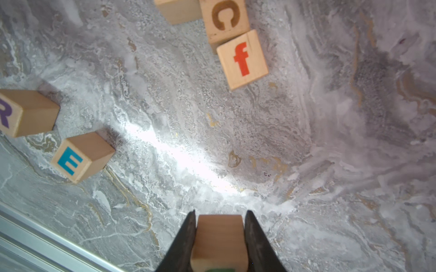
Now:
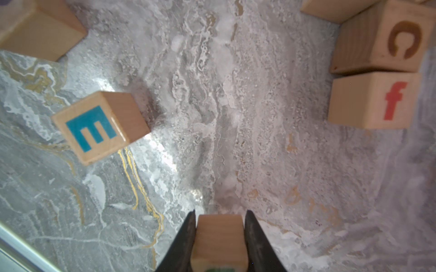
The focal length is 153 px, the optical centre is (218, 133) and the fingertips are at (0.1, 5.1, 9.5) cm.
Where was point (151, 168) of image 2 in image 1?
[126, 174]
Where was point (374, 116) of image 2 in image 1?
[234, 77]
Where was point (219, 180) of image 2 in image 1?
[173, 167]
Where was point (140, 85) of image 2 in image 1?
[98, 123]
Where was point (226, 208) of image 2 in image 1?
[187, 185]
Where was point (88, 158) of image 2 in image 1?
[75, 178]
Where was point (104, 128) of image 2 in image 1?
[75, 158]
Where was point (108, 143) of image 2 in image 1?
[80, 165]
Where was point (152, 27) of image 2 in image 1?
[90, 85]
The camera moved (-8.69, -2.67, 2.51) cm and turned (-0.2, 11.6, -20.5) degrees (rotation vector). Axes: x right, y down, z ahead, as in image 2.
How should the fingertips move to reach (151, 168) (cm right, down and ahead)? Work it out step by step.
Match in image 1: (126, 174)
Lens distortion: small
Corrected for the turn = (126, 174) rotated by (0.2, -11.6, 20.5) degrees = (67, 134)
Shift in x = 67 - 151 = -84 px
Pixels from centre = 67 - 218 = -151 px
Depth = (focal length × move right - pixels from centre × move ahead) / shift = (153 × (-8.69) - (-151) × 2.51) / (-84) = (-1329.57 - (-379.01)) / (-84) = -950.56 / (-84) = 11.3 cm
Right of the camera ≈ -4.9 cm
Down from the camera ≈ 2.4 cm
Offset = (right, down, depth) - fingertips = (-4.9, 2.4, 11.3) - (0.1, 5.1, 9.5) = (-5.0, -2.7, 1.8) cm
Would closing now pinch that exact spot? no
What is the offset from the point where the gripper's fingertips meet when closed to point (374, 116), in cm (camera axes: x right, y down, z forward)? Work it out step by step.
Match in image 1: (234, 77)
Lens distortion: small
Corrected for the turn = (234, 77) rotated by (0.2, -11.6, 20.5) degrees = (222, 81)
Shift in x = 222 - 374 = -152 px
Pixels from centre = 222 - 218 = 4 px
Depth = (focal length × move right - pixels from centre × move ahead) / shift = (153 × (-8.69) - 4 × 2.51) / (-152) = (-1329.57 - 10.04) / (-152) = -1339.61 / (-152) = 8.8 cm
Right of the camera = (x - centre x) × depth / focal length = (374 - 218) × 8.8 / 153 = 9.0 cm
Down from the camera = (y - centre y) × depth / focal length = (116 - 133) × 8.8 / 153 = -1.0 cm
Offset = (right, down, depth) - fingertips = (9.0, -1.0, 8.8) - (0.1, 5.1, 9.5) = (8.9, -6.1, -0.7) cm
Would closing now pinch that exact spot? no
